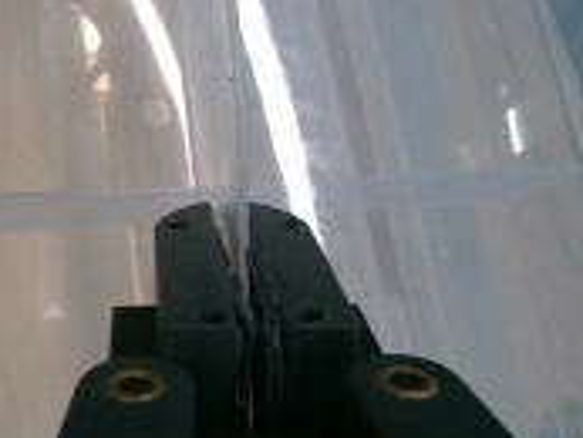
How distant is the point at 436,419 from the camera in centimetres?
6.9

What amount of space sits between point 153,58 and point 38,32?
5.1 centimetres

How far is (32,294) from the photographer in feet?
0.90

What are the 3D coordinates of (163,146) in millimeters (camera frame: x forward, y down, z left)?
(312, -31, 56)

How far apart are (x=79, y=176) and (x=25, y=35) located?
0.07 metres

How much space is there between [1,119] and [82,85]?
0.124ft

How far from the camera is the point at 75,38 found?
307mm

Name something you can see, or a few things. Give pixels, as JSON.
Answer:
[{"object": "thin tray wall", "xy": [227, 11]}]

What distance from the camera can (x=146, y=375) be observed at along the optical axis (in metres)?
0.07

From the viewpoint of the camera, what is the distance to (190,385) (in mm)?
70

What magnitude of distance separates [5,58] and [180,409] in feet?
0.87

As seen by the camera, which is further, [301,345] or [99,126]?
[99,126]

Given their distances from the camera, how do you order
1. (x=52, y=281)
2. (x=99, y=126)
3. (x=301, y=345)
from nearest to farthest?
(x=301, y=345) → (x=52, y=281) → (x=99, y=126)

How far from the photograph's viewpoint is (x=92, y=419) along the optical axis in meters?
0.06

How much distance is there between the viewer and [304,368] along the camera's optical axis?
8.0cm

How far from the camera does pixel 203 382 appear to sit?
0.08 metres

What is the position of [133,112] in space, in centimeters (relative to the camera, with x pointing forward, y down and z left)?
(31.0, -4.6, 6.9)
